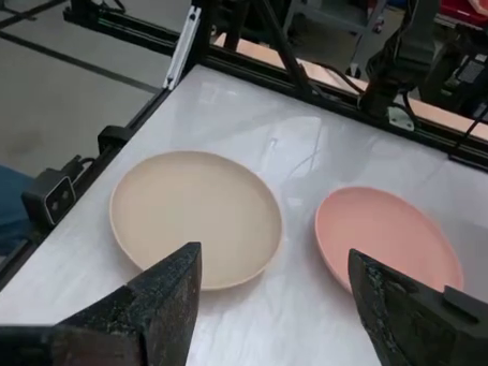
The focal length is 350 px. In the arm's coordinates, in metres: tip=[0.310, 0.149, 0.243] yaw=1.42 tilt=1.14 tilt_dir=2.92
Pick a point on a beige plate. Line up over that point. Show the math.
Beige plate: at (188, 198)
Spot straight below the gripper: below the image
Offset right in the image ≈ -0.036 m
Offset up in the image ≈ 0.234 m
Image right, in the arm's axes = (cos(yaw), sin(yaw)) = (cos(1.42), sin(1.42)) = (0.150, 0.989)
Image up, in the arm's axes = (-sin(yaw), cos(yaw)) = (-0.989, 0.150)
Move = offset right × image right + offset up × image up = -0.036 × (0.150, 0.989) + 0.234 × (-0.989, 0.150) = (-0.237, -0.001) m
Goal = tip + move = (0.310, 0.149) + (-0.237, -0.001) = (0.073, 0.148) m
Length of the move = √((-0.237)² + (-0.001)²) = 0.237 m
Lined up before the move (within 0.02 m)? 0.237 ≥ 0.02, so no
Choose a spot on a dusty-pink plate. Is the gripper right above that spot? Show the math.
Dusty-pink plate: at (369, 221)
Spot straight below the gripper: below the image
Offset right in the image ≈ 0.212 m
Offset up in the image ≈ 0.246 m
Image right, in the arm's axes = (cos(yaw), sin(yaw)) = (cos(1.42), sin(1.42)) = (0.150, 0.989)
Image up, in the arm's axes = (-sin(yaw), cos(yaw)) = (-0.989, 0.150)
Move = offset right × image right + offset up × image up = 0.212 × (0.150, 0.989) + 0.246 × (-0.989, 0.150) = (-0.211, 0.247) m
Goal = tip + move = (0.310, 0.149) + (-0.211, 0.247) = (0.099, 0.396) m
Length of the move = √((-0.211)² + 0.247²) = 0.325 m
Lined up (within 0.02 m)? 0.325 ≥ 0.02, so no
